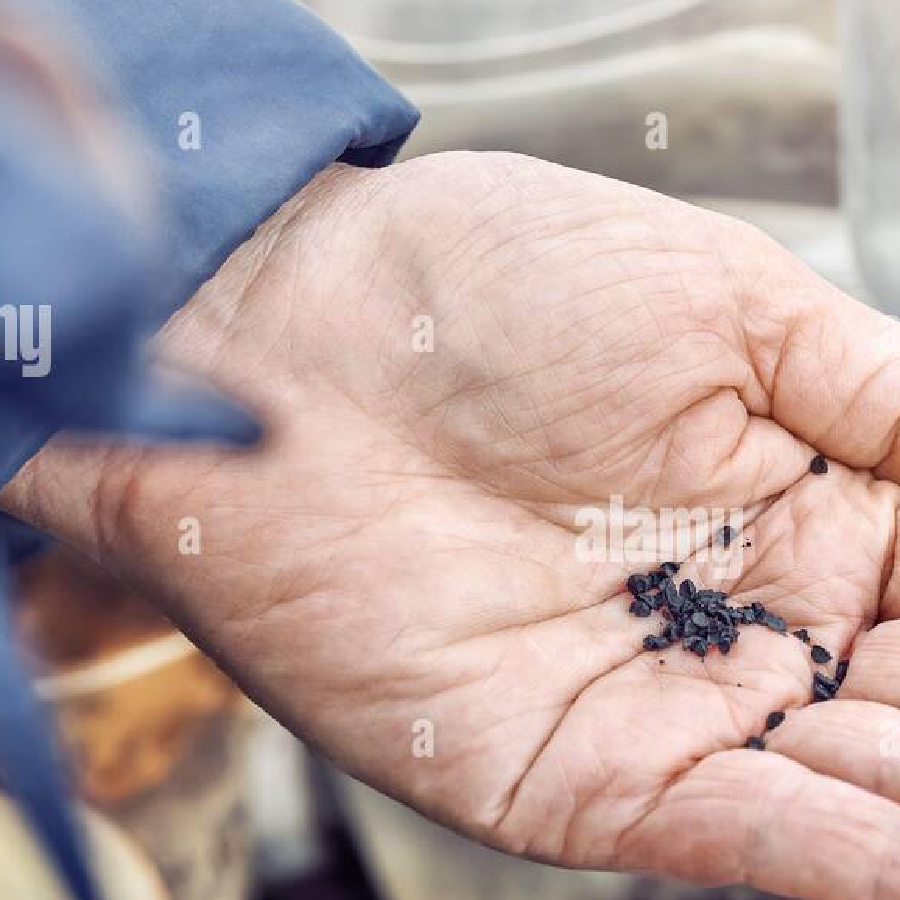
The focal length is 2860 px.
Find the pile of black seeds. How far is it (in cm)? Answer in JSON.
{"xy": [718, 626], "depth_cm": 40.4}
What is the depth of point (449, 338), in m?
0.416
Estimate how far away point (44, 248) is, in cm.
28.8
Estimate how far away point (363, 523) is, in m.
0.410
